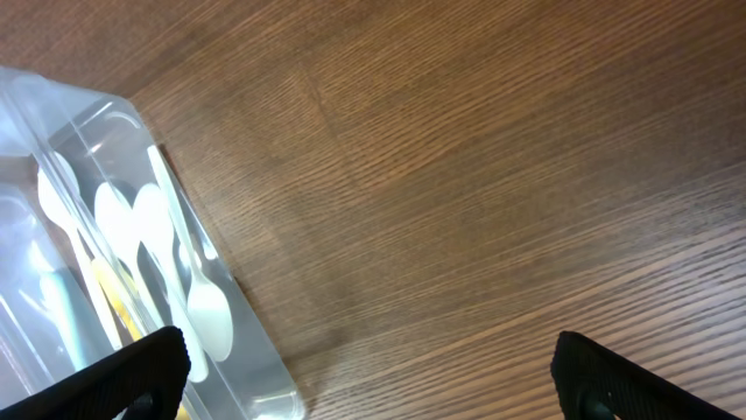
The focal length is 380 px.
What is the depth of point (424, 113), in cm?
24.5
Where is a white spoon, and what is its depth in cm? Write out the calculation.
Location: (152, 208)
Edges: (143, 186), (196, 382)
Span in pixels = √((196 - 143)² + (382 - 186)²) = 203 px
Physical span ≈ 16.2 cm
Depth = focal length × physical span / span in pixels = 380 × 16.2 / 203 = 30.3 cm
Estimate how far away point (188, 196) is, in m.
0.286
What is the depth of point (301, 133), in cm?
26.3
